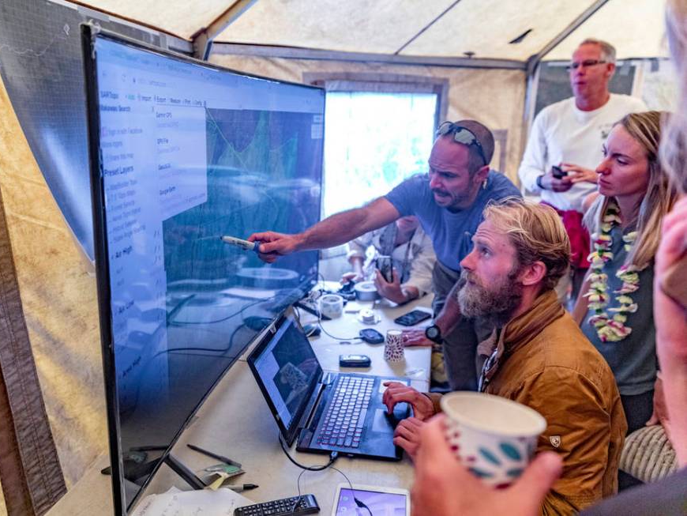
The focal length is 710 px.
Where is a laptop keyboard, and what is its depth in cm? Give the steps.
Position in the image: (347, 412)
Endpoints: (333, 446), (360, 377)
Span in the image = sqrt((360 - 333)^2 + (446 - 377)^2) = 74 px
Real span ≈ 19.5 cm
Distance from the camera = focal length * real span / span in the image = 710 * 19.5 / 74 = 187.1 cm
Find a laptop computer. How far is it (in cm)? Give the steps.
Position in the image: (321, 399)
Endpoints: (257, 345), (399, 459)
Span in the image = sqrt((399 - 257)^2 + (459 - 345)^2) = 182 px
Real span ≈ 47.2 cm
Distance from the camera = focal length * real span / span in the image = 710 * 47.2 / 182 = 184.1 cm
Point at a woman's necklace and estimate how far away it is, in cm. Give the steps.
Position in the image: (601, 283)
Endpoints: (610, 202), (612, 341)
Span in the image = sqrt((612 - 610)^2 + (341 - 202)^2) = 139 px
Real span ≈ 43.6 cm
Distance from the camera = focal length * real span / span in the image = 710 * 43.6 / 139 = 222.7 cm
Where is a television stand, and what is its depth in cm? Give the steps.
Position in the image: (148, 466)
Endpoints: (102, 469), (205, 484)
Span in the image = sqrt((205 - 102)^2 + (484 - 469)^2) = 104 px
Real span ≈ 20.2 cm
Distance from the camera = focal length * real span / span in the image = 710 * 20.2 / 104 = 137.9 cm
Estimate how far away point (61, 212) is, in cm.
190.4
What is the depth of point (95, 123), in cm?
112.7
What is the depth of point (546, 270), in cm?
180.1
